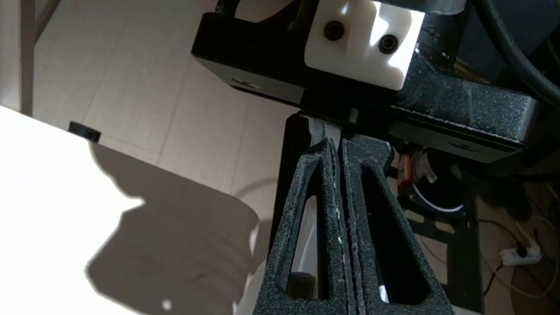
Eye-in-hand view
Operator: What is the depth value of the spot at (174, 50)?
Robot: 53.8 inches
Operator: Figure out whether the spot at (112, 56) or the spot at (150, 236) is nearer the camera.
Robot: the spot at (150, 236)
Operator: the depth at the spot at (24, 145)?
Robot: 12.6 inches
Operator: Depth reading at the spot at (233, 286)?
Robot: 13.1 inches
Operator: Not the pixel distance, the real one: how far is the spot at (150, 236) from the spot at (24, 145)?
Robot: 4.0 inches
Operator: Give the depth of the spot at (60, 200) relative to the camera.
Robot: 12.3 inches
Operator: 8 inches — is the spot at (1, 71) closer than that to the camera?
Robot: no
